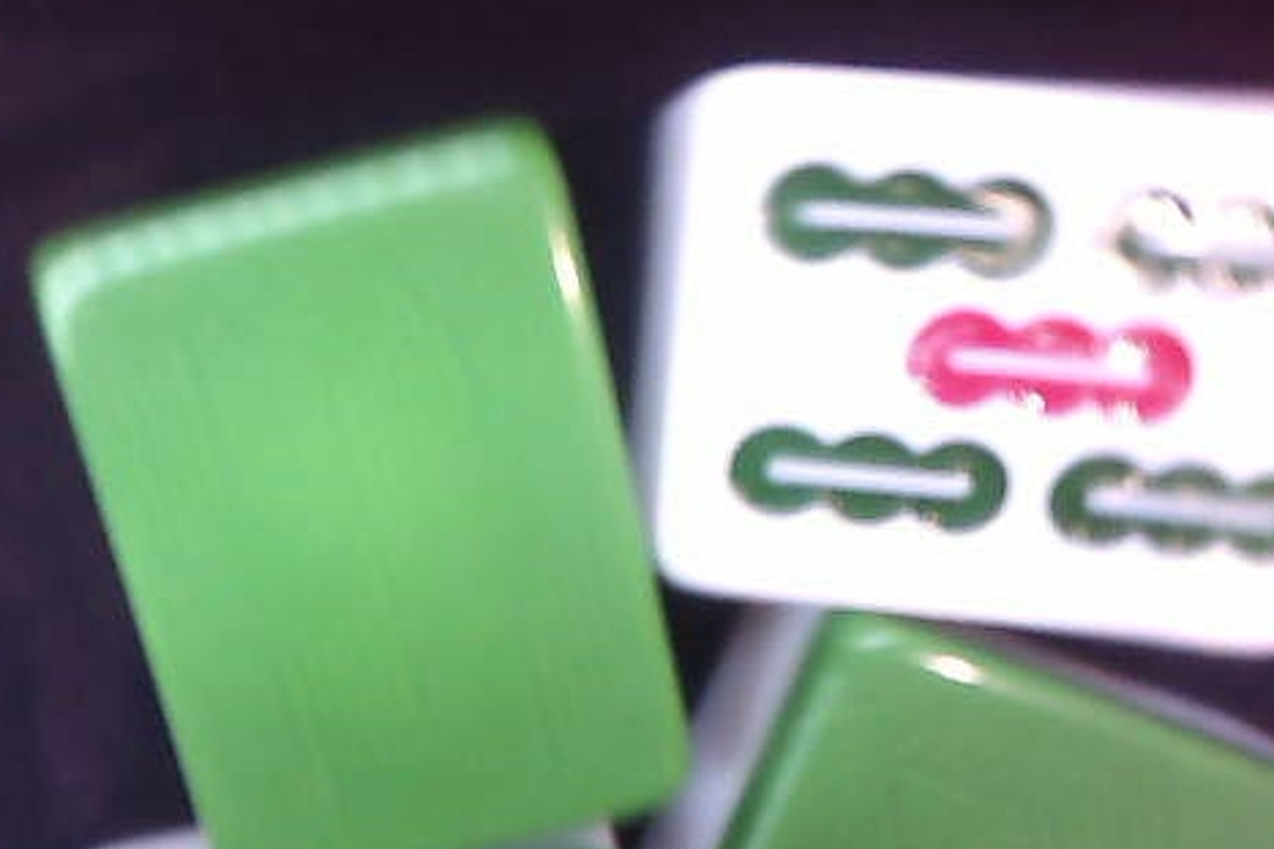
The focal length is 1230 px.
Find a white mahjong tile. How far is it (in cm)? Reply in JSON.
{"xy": [975, 358], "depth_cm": 7.6}
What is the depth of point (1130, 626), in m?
0.080
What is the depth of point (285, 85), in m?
0.094
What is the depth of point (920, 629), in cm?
8.0
